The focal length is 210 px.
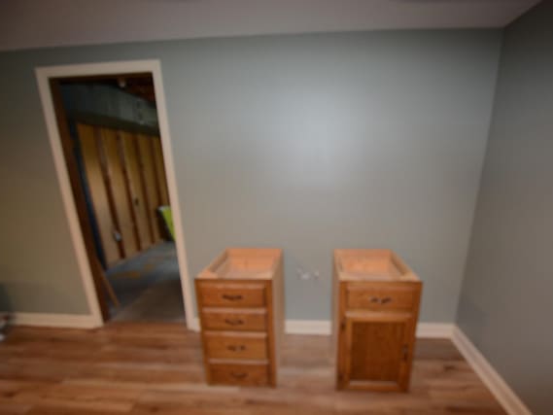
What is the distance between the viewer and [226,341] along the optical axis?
144 centimetres

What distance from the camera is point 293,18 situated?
52.6 inches

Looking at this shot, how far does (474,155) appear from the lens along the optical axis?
58.2 inches

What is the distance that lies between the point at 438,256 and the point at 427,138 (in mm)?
948

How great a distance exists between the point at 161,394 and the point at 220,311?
73cm

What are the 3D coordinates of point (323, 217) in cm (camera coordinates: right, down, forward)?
(39, 8, 172)

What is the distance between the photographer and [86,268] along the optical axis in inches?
82.4

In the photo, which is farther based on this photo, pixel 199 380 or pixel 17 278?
pixel 17 278

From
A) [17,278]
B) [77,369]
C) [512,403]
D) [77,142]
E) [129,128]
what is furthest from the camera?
[129,128]

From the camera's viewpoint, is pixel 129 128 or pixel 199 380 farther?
pixel 129 128

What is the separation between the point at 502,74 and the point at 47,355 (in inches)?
160

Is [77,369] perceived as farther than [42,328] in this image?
No

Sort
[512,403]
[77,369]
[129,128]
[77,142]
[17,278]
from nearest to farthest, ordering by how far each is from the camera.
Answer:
[512,403] < [77,369] < [17,278] < [77,142] < [129,128]

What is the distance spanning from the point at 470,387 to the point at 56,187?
356 cm

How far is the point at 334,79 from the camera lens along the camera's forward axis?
151 cm

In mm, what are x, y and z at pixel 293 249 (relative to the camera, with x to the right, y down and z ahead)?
(161, 359, 1808)

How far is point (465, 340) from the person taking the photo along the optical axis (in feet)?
5.32

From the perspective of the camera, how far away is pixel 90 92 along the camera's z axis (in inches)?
118

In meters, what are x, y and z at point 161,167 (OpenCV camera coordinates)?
(-2.60, -0.91, 5.05)

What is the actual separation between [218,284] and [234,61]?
158cm

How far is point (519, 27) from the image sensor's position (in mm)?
1212

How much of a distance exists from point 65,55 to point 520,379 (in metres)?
3.80

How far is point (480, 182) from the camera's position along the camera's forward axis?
150cm
